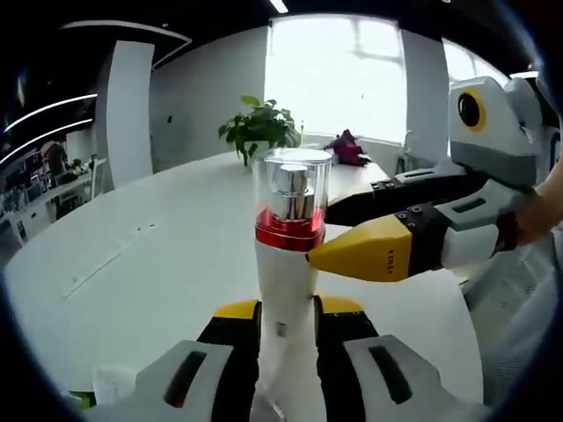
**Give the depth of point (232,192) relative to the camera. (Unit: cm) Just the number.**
54.4

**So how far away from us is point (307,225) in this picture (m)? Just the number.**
0.092

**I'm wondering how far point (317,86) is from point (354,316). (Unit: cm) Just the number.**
241.0

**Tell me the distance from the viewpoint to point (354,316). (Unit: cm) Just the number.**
7.6

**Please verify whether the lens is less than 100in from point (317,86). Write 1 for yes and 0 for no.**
1

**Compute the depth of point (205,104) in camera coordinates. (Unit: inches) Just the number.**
87.6

